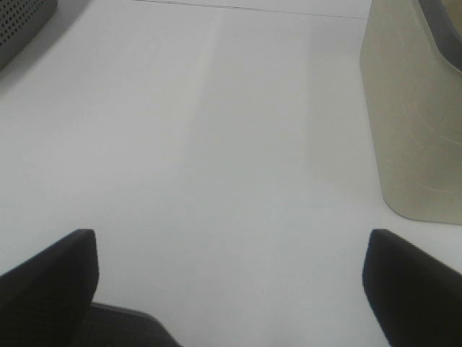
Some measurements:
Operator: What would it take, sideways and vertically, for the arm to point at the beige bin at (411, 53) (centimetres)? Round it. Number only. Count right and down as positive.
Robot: [17, -4]
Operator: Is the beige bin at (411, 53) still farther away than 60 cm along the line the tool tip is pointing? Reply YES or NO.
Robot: NO
